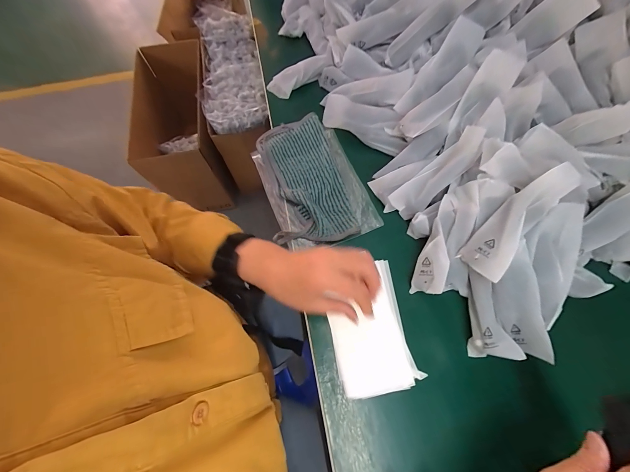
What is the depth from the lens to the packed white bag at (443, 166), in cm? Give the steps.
Edges: (396, 209), (486, 130)
Physical span across the line of sight ~ 17.2 cm
Apparent span = sqrt((486 - 396)**2 + (209 - 130)**2) = 120 px
Focal length ~ 270 px
Distance from the camera = focal length * physical span / apparent span = 270 * 17.2 / 120 = 38.7 cm
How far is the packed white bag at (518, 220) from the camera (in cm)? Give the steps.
Edges: (569, 162), (477, 272)
Physical span across the line of sight ~ 17.3 cm
Apparent span = sqrt((569 - 477)**2 + (272 - 162)**2) = 143 px
Distance from the camera = focal length * physical span / apparent span = 270 * 17.3 / 143 = 32.7 cm
